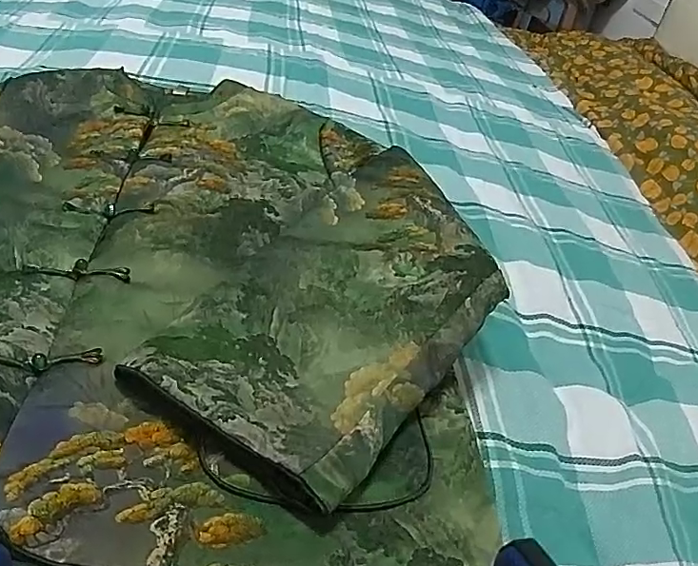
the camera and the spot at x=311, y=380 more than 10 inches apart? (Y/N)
Y.
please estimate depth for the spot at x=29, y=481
That's 24.5 centimeters.
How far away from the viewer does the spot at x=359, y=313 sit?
About 39.8 centimeters from the camera.
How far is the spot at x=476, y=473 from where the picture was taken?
It's about 34.8 centimeters away.
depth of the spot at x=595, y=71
137.9 centimeters or so.
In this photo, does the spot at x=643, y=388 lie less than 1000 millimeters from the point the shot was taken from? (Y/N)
Y.
